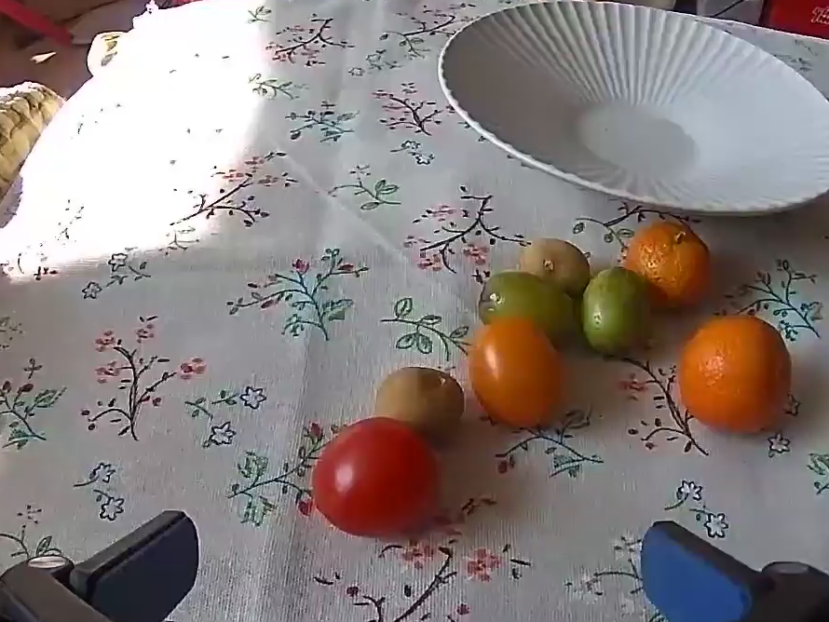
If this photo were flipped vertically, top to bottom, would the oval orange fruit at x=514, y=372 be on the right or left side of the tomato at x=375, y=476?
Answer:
Right.
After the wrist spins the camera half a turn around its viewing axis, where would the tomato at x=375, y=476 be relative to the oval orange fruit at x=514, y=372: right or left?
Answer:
Right.
